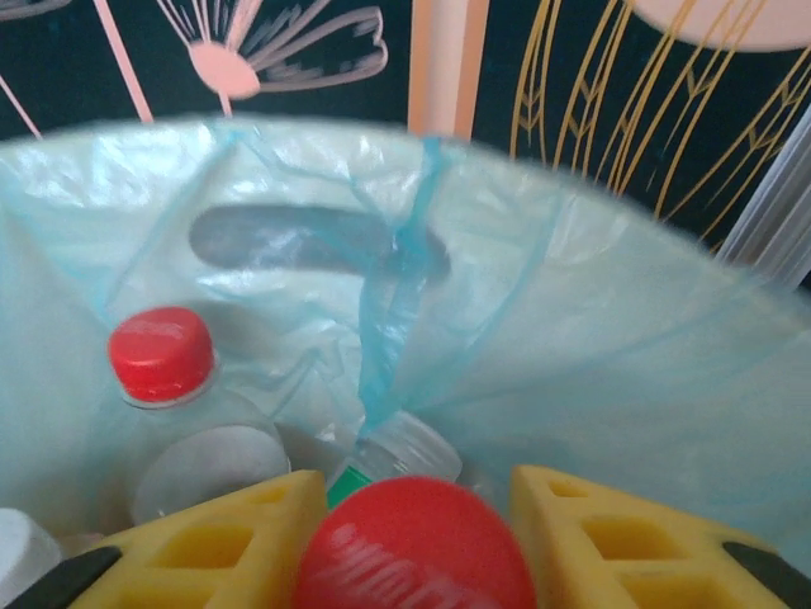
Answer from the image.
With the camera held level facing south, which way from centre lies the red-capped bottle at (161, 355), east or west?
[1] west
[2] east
2

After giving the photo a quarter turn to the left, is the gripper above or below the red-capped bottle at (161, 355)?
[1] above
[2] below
1

